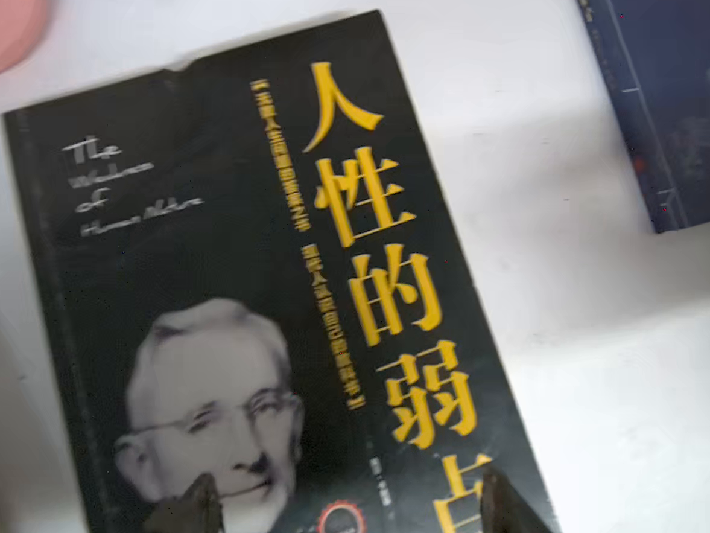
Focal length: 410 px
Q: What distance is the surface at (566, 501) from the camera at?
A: I'd estimate 16.8 centimeters.
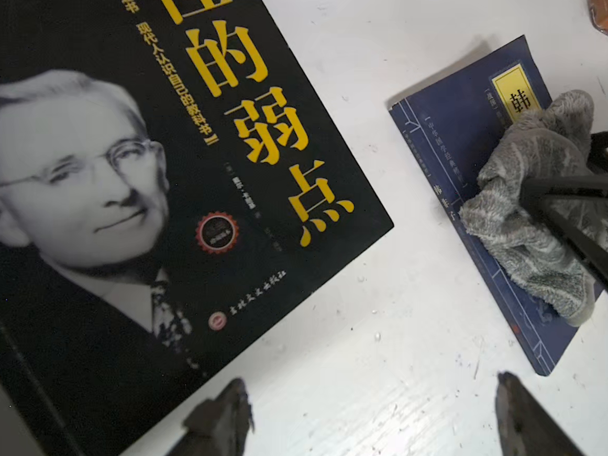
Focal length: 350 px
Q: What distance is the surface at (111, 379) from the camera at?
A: I'd estimate 13.5 centimeters.
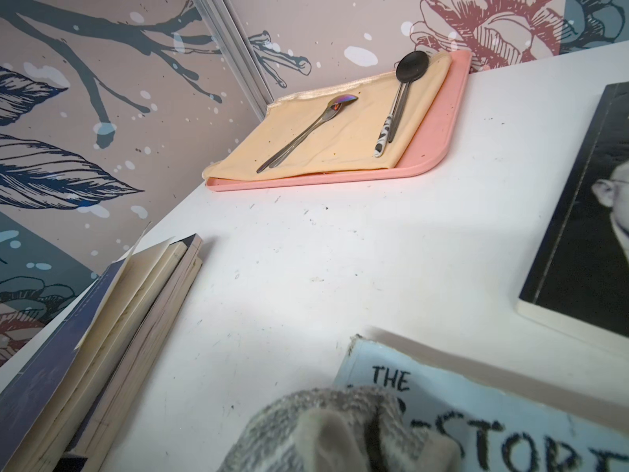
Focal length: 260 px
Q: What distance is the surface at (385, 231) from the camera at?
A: I'd estimate 20.4 centimeters.
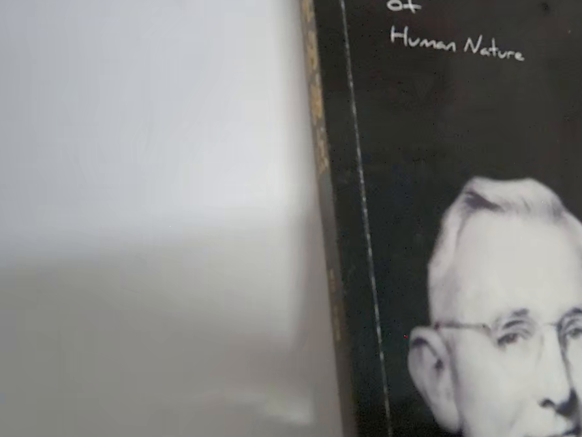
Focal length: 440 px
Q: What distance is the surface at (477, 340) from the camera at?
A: I'd estimate 9.5 centimeters.
